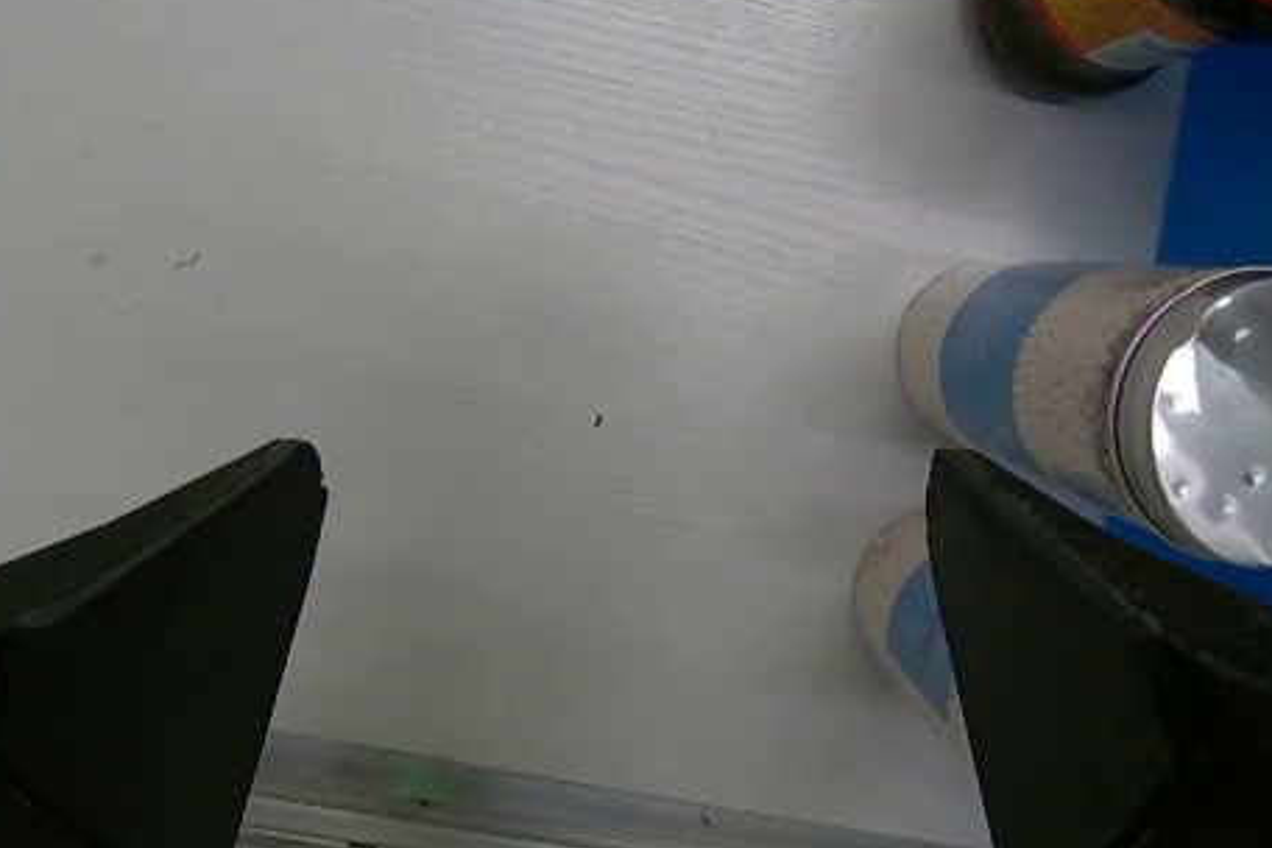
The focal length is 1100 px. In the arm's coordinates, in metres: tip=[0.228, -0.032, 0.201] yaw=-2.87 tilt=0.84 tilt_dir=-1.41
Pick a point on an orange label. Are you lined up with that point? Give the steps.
Orange label: at (1103, 9)
Where the gripper would land if lowered vertically: (565, 371)
Offset right in the picture ≈ 0.130 m
Offset up in the picture ≈ 0.095 m
Picture right, in the arm's axes = (cos(yaw), sin(yaw)) = (cos(-2.87), sin(-2.87)) = (-0.963, -0.268)
Picture up, in the arm's axes = (-sin(yaw), cos(yaw)) = (0.268, -0.963)
Move = offset right × picture right + offset up × picture up = 0.130 × (-0.963, -0.268) + 0.095 × (0.268, -0.963) = (-0.100, -0.126) m
Goal = tip + move = (0.228, -0.032) + (-0.100, -0.126) = (0.128, -0.158) m
Distance to move = √((-0.100)² + (-0.126)²) = 0.161 m
Lined up (within 0.02 m)? 0.161 ≥ 0.02, so no
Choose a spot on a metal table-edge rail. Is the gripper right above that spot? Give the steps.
Metal table-edge rail: at (358, 832)
Where the gripper would land if lowered vertically: (565, 371)
Offset right in the picture ≈ -0.067 m
Offset up in the picture ≈ -0.152 m
Picture right, in the arm's axes = (cos(yaw), sin(yaw)) = (cos(-2.87), sin(-2.87)) = (-0.963, -0.268)
Picture up, in the arm's axes = (-sin(yaw), cos(yaw)) = (0.268, -0.963)
Move = offset right × picture right + offset up × picture up = -0.067 × (-0.963, -0.268) + (-0.152) × (0.268, -0.963) = (0.024, 0.164) m
Goal = tip + move = (0.228, -0.032) + (0.024, 0.164) = (0.252, 0.132) m
Distance to move = √(0.024² + 0.164²) = 0.166 m
Lined up (within 0.02 m)? 0.166 ≥ 0.02, so no
